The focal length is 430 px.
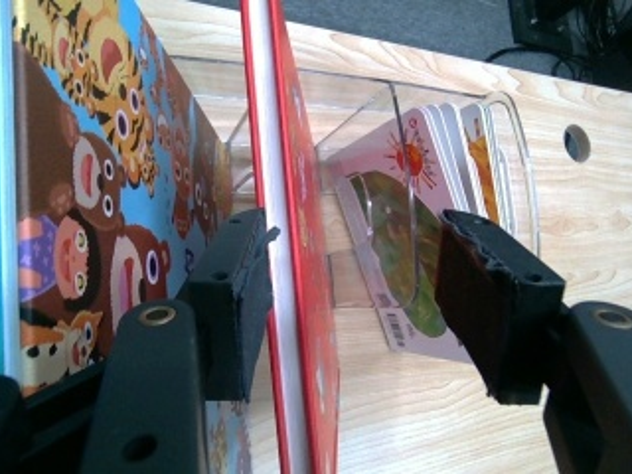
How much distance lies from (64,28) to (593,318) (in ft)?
0.398

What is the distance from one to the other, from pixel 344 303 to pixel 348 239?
5.8 centimetres

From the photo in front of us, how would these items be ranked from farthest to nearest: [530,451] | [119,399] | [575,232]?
[575,232] → [530,451] → [119,399]

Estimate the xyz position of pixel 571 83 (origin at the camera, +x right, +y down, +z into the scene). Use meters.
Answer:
(0.332, -0.199, 0.555)

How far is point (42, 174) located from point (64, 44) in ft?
0.110

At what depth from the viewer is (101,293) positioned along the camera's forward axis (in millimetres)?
104

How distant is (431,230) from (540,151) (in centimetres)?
30.6

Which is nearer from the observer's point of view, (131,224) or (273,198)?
(273,198)

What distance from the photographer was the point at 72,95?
0.097 meters

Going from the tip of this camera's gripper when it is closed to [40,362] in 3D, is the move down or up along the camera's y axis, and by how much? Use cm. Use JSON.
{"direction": "down", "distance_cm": 2.0}

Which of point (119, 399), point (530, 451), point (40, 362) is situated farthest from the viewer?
point (530, 451)

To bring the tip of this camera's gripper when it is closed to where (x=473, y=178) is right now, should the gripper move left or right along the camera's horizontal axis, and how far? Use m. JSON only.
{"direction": "right", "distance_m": 0.092}

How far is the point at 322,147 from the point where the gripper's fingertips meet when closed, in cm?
26.7

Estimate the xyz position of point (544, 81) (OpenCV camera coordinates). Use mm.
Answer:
(284, -193, 533)

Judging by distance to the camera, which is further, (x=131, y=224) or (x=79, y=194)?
(x=131, y=224)

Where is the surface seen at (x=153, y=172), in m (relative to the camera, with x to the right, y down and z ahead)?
(-0.057, -0.023, 0.150)

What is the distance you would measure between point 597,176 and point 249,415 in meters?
0.514

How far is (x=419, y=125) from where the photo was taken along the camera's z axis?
270 mm

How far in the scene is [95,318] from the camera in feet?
0.329

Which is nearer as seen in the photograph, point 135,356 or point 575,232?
point 135,356

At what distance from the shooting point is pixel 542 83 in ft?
1.743

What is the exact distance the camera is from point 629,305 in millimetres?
539

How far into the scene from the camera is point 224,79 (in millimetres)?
254

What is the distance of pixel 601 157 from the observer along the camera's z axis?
0.559m

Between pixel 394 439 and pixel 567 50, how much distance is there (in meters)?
1.755

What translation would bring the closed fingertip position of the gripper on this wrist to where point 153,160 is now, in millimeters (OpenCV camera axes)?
(-66, -29, 39)

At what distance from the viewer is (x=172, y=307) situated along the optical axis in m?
0.072
